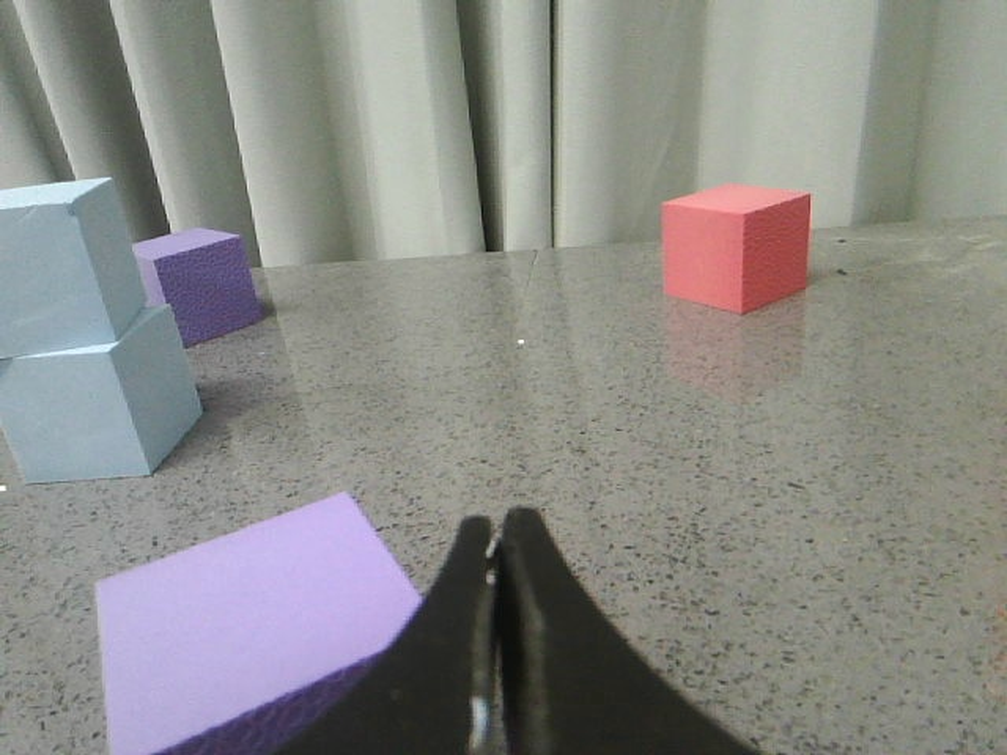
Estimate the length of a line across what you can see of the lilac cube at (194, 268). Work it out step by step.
True size ≈ 7.6 cm
Edges: (184, 231), (213, 337)
Apparent size = √((213 - 184)² + (337 - 231)²) = 110 px
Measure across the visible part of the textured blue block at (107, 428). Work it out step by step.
True size ≈ 6.1 cm
Edges: (79, 349), (125, 476)
Apparent size = √((125 - 79)² + (476 - 349)²) = 135 px
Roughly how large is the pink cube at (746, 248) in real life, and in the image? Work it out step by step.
True size ≈ 8.3 cm
Edges: (664, 248), (807, 248)
Apparent size = 807 - 664 = 143 px
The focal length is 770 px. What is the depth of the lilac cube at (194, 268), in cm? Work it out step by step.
Depth = focal length · true size / apparent size = 770 · 7.6 / 110 = 53.2 cm
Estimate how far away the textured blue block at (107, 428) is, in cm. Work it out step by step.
Depth = focal length · true size / apparent size = 770 · 6.1 / 135 = 34.8 cm
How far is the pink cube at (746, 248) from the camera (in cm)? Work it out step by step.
Depth = focal length · true size / apparent size = 770 · 8.3 / 143 = 44.7 cm
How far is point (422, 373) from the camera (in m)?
0.419
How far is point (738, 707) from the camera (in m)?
0.200
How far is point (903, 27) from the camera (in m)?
0.551
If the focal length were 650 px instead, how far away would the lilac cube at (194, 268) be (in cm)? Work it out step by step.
Depth = focal length · true size / apparent size = 650 · 7.6 / 110 = 44.9 cm
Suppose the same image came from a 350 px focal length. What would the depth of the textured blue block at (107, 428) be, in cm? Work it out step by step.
Depth = focal length · true size / apparent size = 350 · 6.1 / 135 = 15.8 cm
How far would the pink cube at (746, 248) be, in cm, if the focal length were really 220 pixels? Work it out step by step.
Depth = focal length · true size / apparent size = 220 · 8.3 / 143 = 12.8 cm
